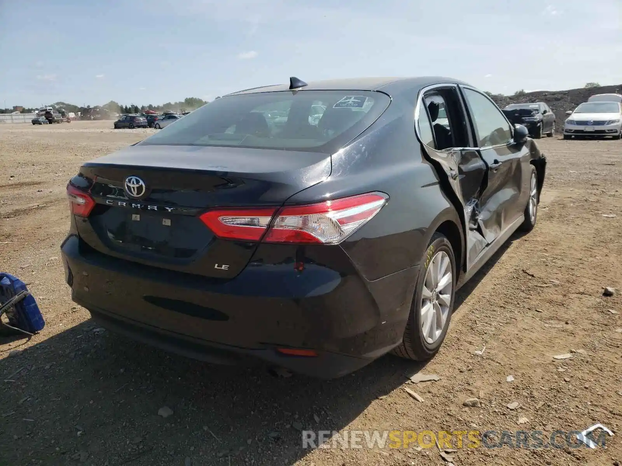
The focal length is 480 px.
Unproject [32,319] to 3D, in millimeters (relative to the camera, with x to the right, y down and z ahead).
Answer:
(-1898, 589, 3256)

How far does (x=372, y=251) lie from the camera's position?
2168mm

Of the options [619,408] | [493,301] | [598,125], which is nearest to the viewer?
[619,408]

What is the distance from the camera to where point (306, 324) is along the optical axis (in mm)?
2020

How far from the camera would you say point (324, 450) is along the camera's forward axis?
7.31 ft

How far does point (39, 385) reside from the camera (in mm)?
2723

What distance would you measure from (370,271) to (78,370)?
1921 mm

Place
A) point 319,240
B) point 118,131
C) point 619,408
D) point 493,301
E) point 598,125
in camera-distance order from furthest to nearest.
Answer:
point 118,131 → point 598,125 → point 493,301 → point 619,408 → point 319,240

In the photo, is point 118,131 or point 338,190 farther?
point 118,131

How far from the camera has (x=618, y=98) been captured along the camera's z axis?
23.0 meters

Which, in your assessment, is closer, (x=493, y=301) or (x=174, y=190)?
(x=174, y=190)

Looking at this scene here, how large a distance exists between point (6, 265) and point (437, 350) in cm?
413

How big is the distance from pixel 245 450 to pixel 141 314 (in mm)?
813

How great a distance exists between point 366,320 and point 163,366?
1408 mm

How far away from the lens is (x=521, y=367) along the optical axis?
112 inches

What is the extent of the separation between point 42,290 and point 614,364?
4.26 m

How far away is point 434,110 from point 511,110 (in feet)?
63.2

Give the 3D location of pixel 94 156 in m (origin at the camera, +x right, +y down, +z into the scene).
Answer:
(-6.19, -2.19, 13.70)

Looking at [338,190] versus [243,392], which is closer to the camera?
[338,190]

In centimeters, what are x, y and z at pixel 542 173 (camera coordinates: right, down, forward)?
(280, -72, 577)

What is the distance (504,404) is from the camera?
8.28 ft

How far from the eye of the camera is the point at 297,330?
2.03m

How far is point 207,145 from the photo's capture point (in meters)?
2.66
